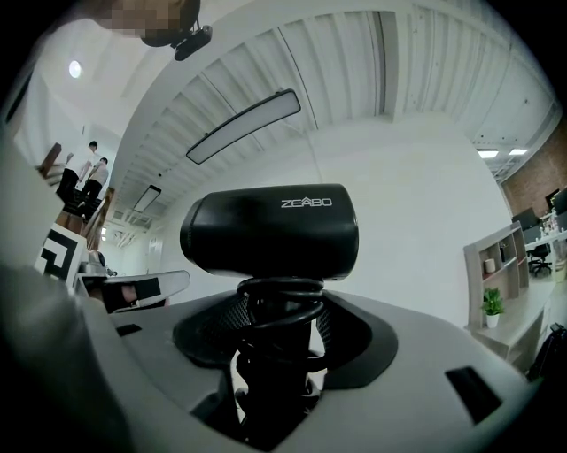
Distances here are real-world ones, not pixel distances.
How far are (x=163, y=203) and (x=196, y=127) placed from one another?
228.6 cm

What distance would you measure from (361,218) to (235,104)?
153.8cm

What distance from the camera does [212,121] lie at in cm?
111.1

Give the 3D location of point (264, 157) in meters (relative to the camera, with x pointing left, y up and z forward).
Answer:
(0.232, 0.832, 1.517)

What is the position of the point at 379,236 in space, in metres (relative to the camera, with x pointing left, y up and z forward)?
(-0.671, -0.075, 0.816)

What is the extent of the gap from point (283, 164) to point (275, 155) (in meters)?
0.21

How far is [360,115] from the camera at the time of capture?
110.9 cm

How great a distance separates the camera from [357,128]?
1.12m

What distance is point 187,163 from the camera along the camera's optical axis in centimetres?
158.4

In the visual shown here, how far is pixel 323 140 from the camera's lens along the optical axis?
1.24 metres

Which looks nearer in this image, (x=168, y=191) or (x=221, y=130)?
(x=221, y=130)

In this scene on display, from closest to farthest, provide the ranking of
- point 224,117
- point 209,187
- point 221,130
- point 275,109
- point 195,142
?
point 275,109
point 221,130
point 224,117
point 195,142
point 209,187

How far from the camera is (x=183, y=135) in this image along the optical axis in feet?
3.86

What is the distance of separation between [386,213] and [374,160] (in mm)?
502

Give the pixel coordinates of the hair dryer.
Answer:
[270, 233]

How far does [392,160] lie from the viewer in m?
0.90

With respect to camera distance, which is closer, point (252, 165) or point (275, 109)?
point (275, 109)

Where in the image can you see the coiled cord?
[285,322]

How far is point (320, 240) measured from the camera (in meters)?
0.07
